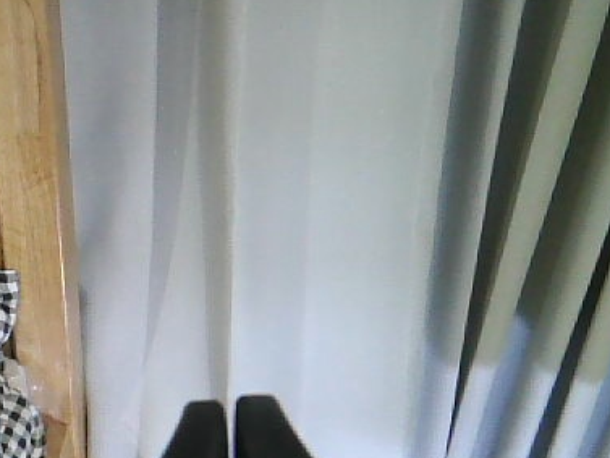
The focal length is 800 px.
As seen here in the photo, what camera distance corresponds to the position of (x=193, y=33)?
83.4 cm

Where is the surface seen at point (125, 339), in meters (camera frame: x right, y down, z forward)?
(-0.211, 0.130, 0.929)

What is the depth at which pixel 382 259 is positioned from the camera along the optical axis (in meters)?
0.919

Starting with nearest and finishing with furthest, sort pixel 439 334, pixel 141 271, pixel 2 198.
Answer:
pixel 2 198, pixel 141 271, pixel 439 334

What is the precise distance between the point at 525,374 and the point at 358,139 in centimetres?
49.8

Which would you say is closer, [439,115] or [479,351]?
[439,115]

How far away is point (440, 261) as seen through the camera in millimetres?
1046

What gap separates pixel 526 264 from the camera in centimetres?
106.6

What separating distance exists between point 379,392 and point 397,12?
441mm

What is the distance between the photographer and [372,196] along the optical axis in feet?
2.926

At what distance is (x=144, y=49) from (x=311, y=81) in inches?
7.03

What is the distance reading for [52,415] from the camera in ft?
2.833

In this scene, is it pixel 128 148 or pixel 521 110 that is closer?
pixel 128 148

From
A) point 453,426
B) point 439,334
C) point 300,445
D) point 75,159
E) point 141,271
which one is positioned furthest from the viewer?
point 453,426

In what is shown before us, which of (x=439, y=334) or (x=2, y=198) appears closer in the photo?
(x=2, y=198)

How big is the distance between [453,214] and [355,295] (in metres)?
0.177

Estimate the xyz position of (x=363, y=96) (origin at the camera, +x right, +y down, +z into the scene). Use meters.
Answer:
(0.060, -0.137, 0.852)

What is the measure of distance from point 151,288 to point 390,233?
0.282 m

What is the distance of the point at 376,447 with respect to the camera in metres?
1.003

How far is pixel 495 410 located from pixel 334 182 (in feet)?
1.713

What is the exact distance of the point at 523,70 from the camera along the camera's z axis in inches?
38.54

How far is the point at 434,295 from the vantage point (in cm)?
106.7

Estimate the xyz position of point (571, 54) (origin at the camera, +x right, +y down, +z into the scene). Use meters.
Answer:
(0.292, -0.192, 0.936)
